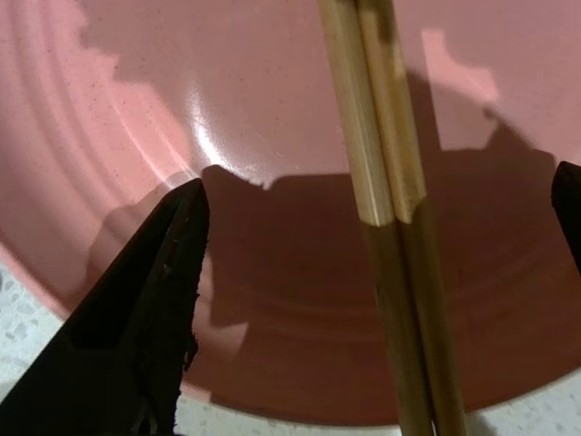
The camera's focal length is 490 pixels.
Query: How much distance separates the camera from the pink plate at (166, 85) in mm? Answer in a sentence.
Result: The camera is 137 mm from the pink plate at (166, 85).
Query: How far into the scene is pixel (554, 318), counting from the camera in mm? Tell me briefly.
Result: Roughly 108 mm from the viewpoint.
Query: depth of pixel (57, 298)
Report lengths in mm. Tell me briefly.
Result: 122 mm or so.
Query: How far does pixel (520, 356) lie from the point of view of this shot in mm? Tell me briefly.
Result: About 107 mm.
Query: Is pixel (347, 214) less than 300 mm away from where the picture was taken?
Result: Yep
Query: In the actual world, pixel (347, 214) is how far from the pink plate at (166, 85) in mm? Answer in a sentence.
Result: I get 60 mm.
